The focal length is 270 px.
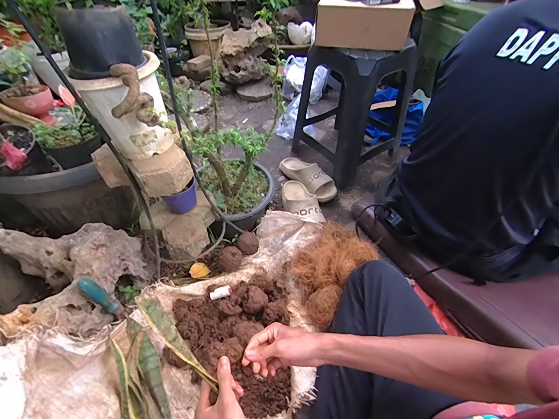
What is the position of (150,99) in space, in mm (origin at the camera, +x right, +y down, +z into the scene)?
(-211, -180, 440)

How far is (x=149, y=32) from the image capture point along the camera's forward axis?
1.843 m

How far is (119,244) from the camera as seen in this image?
0.624m

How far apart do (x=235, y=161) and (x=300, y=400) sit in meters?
0.736

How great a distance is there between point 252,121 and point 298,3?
1.138m

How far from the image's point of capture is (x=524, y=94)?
1.509 ft

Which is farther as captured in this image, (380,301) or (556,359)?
(380,301)

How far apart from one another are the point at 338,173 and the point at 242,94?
0.988 metres

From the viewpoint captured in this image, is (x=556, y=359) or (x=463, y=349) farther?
(x=463, y=349)

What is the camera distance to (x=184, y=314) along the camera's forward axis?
0.676 m

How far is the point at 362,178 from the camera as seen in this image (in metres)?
1.097

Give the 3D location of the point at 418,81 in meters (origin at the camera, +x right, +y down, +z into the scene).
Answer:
(0.619, -0.571, 1.203)

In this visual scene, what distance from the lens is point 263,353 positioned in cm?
41.9

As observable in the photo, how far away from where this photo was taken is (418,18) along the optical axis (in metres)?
1.163

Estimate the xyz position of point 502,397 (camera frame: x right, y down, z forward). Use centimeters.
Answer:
(29.2, 24.7, 35.3)

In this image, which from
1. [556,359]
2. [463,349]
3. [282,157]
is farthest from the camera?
[282,157]

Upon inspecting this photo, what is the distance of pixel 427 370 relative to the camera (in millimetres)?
382

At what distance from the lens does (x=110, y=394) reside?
52.2cm

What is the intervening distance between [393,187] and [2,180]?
38.12 inches

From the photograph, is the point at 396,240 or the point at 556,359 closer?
the point at 556,359

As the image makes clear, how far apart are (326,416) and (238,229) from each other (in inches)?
19.35

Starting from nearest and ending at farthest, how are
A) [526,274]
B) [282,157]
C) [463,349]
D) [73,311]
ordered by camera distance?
[463,349] → [73,311] → [526,274] → [282,157]

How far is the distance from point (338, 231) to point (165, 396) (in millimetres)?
573
